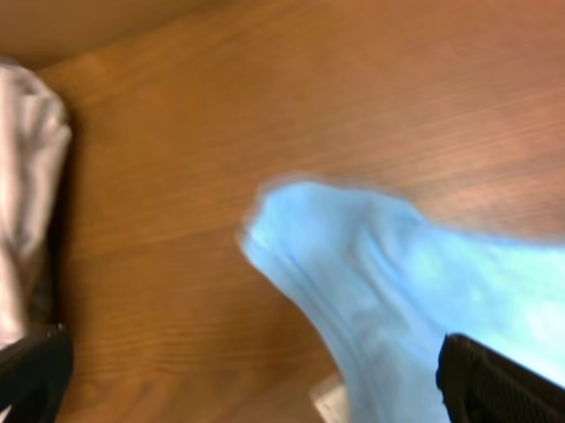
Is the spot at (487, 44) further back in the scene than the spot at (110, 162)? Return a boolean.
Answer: false
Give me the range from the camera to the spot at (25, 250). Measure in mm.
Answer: 223 mm
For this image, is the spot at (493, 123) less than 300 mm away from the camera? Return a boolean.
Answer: true
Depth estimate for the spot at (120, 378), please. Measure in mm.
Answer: 249 mm
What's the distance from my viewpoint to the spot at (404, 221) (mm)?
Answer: 223 mm
